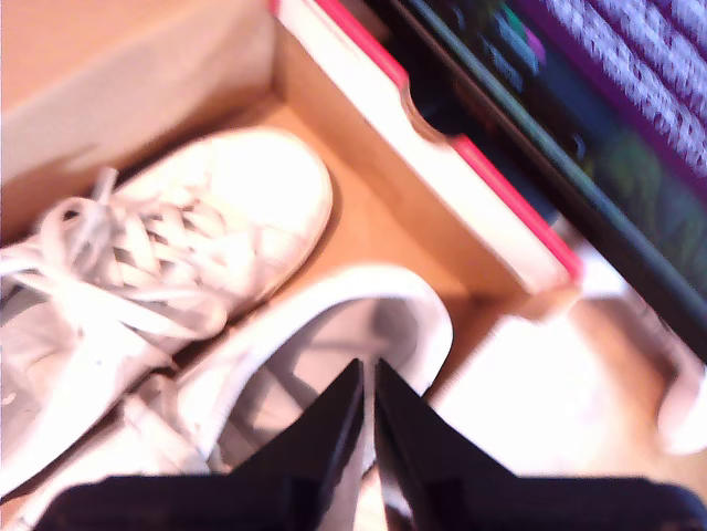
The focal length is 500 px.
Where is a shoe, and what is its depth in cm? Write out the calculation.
Position in the image: (138, 271)
Edge pixels: (63, 201), (178, 350)
Span in pixels = sqrt((178 - 63)^2 + (350 - 201)^2) = 188 px
Actual span ≈ 8.1 cm
Depth = focal length * actual span / span in pixels = 500 * 8.1 / 188 = 21.5 cm
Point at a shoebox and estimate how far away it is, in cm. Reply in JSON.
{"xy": [112, 82], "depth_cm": 21.8}
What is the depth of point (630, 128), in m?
0.204
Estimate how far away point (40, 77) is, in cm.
19.7
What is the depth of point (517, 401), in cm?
34.2
